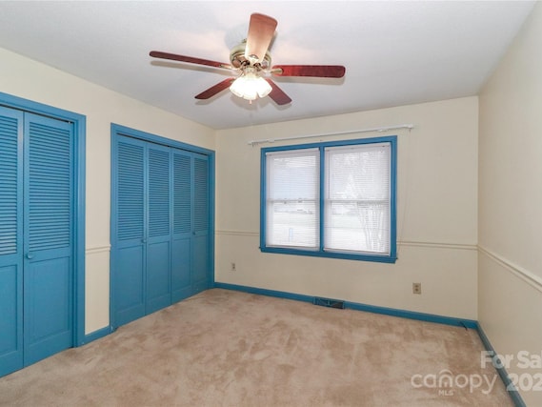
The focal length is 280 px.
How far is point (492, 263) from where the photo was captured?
8.07 ft

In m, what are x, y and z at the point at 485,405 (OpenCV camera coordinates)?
(1.44, 1.36, 1.87)

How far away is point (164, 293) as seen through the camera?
366 centimetres

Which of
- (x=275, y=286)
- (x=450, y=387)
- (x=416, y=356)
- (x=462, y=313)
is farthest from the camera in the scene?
(x=275, y=286)

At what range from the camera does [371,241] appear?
11.6ft

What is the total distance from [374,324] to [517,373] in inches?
54.0

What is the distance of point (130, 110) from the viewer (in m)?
3.17

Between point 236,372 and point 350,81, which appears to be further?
point 350,81

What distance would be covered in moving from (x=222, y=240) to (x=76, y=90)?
2.69 m

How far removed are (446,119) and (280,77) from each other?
6.46ft

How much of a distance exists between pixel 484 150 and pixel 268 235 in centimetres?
278

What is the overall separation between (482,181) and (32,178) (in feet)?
13.7

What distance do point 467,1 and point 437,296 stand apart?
9.35 ft

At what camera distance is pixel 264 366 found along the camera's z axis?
234 cm

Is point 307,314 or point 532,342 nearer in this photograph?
point 532,342

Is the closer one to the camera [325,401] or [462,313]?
[325,401]

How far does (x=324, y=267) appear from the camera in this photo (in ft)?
12.4

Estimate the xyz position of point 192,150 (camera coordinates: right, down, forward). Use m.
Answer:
(-1.13, -0.77, 4.08)

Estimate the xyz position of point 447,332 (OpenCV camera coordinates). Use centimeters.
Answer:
(186, 135, 293)

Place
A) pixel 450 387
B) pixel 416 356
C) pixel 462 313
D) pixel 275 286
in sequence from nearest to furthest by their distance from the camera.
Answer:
pixel 450 387 < pixel 416 356 < pixel 462 313 < pixel 275 286

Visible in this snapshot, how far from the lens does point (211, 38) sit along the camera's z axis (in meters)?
2.01

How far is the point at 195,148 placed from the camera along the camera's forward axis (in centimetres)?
410

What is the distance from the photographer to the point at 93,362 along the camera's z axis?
7.85 ft
